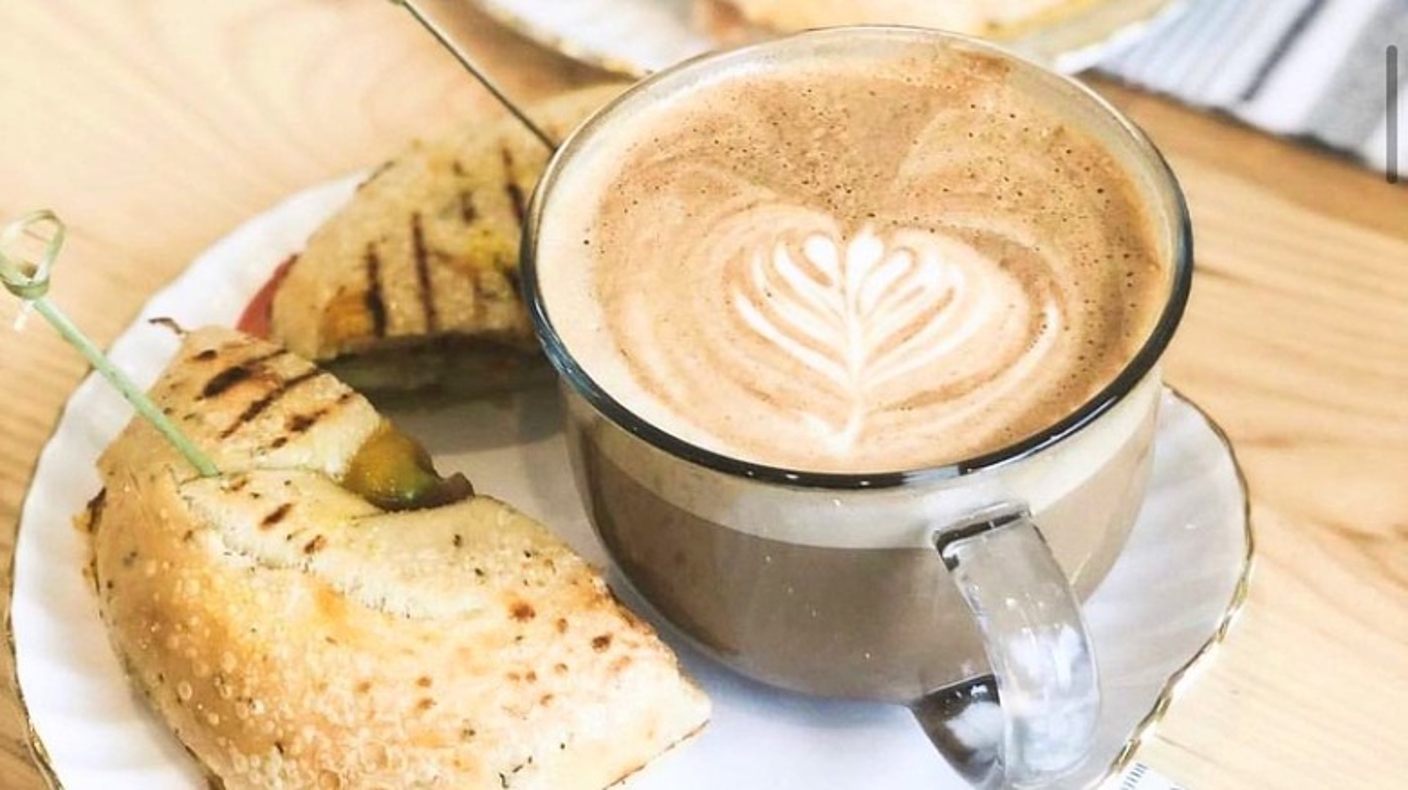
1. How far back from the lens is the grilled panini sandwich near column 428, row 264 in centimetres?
Judging by eye, the grilled panini sandwich near column 428, row 264 is 42.8 cm from the camera.
